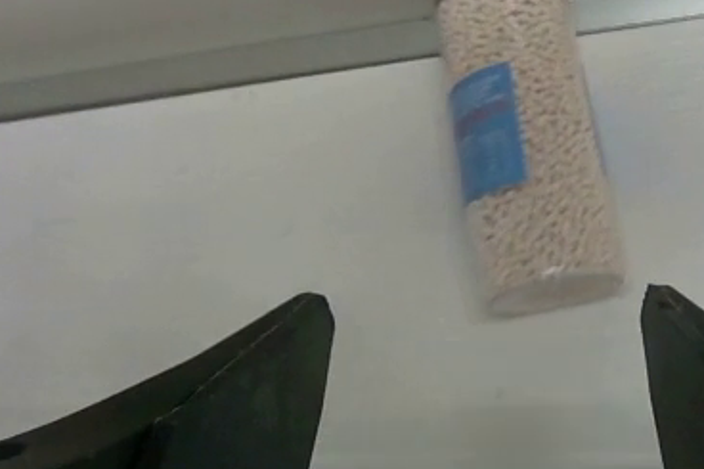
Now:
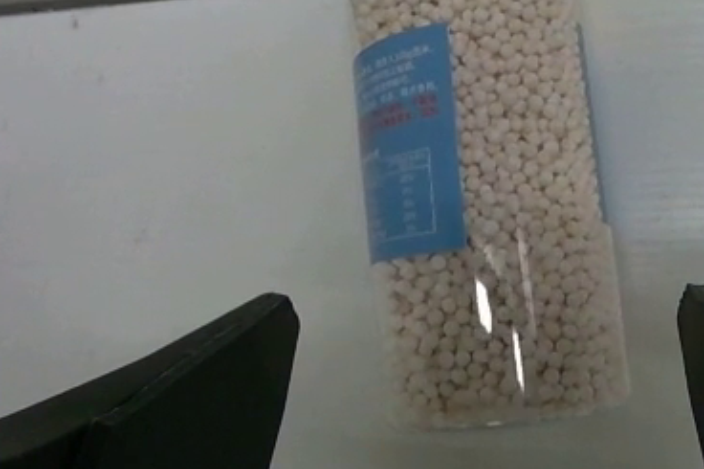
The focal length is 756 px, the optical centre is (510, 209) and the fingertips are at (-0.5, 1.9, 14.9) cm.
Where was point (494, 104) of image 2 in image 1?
[537, 107]
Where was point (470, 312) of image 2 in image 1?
[531, 220]
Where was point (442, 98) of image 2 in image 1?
[508, 103]
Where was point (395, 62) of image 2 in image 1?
[479, 85]
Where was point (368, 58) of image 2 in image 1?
[462, 85]
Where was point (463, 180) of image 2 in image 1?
[522, 148]
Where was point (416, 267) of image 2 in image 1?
[496, 199]
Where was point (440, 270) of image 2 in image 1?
[512, 199]
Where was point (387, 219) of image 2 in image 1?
[479, 171]
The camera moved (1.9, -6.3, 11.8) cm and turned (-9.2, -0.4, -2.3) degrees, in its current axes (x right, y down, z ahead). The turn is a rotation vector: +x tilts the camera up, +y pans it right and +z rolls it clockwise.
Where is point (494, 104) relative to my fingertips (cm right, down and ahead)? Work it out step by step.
In image 1: (537, 107)
Lens distortion: small
Corrected for the turn = (537, 107) rotated by (9.2, 0.4, 2.3) degrees = (550, -19)
Disparity in y = -19 - 104 = -123 px
Pixels from centre = -19 - 209 = -228 px
Depth = (focal length * move down - pixels from centre * move ahead) / disparity = (756 * (-6.3) - (-228) * 11.8) / (-123) = (-4762.8 - (-2690.4)) / (-123) = -2072.4 / (-123) = 16.8 cm
Right of the camera = (x - centre x) * depth / focal length = (494 - 510) * 16.8 / 756 = -0.4 cm
Down from the camera = (y - centre y) * depth / focal length = (104 - 209) * 16.8 / 756 = -2.3 cm
From the fingertips = (right, down, depth) - fingertips = (-0.4, -2.3, 16.8) - (-0.5, 1.9, 14.9) = (0.1, -4.2, 1.9) cm
Between the fingers? no
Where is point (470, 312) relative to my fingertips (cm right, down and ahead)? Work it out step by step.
In image 1: (531, 220)
Lens distortion: small
Corrected for the turn = (531, 220) rotated by (9.2, 0.4, 2.3) degrees = (539, 99)
Disparity in y = 99 - 312 = -213 px
Pixels from centre = 99 - 209 = -110 px
Depth = (focal length * move down - pixels from centre * move ahead) / disparity = (756 * (-6.3) - (-110) * 11.8) / (-213) = (-4762.8 - (-1298)) / (-213) = -3464.8 / (-213) = 16.3 cm
Right of the camera = (x - centre x) * depth / focal length = (470 - 510) * 16.3 / 756 = -0.9 cm
Down from the camera = (y - centre y) * depth / focal length = (312 - 209) * 16.3 / 756 = 2.2 cm
From the fingertips = (right, down, depth) - fingertips = (-0.9, 2.2, 16.3) - (-0.5, 1.9, 14.9) = (-0.4, 0.3, 1.4) cm
Between the fingers? maybe
